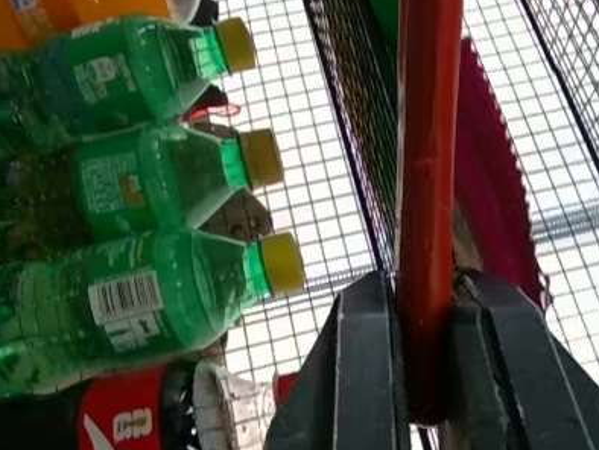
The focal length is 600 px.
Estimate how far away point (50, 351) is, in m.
0.279
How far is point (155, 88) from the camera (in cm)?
32.9
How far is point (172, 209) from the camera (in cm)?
30.7
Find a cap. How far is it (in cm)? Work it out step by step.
Pixel: (259, 143)
Edge pixels: (255, 131), (269, 184)
Size in the image = sqrt((269 - 255)^2 + (184 - 131)^2) = 55 px
Physical size: about 3.0 cm
Depth = focal length * physical size / size in the image = 600 * 3.0 / 55 = 32.7 cm
